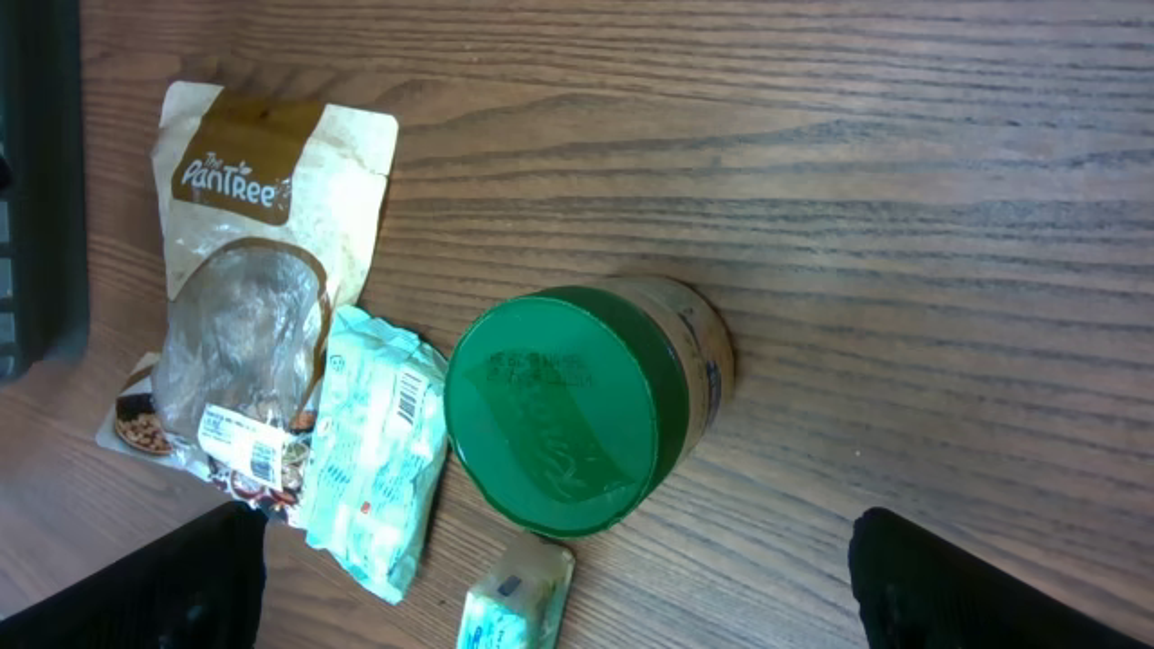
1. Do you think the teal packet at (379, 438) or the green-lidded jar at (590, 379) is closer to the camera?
The green-lidded jar
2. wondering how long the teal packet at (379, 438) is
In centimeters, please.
12.6 centimeters
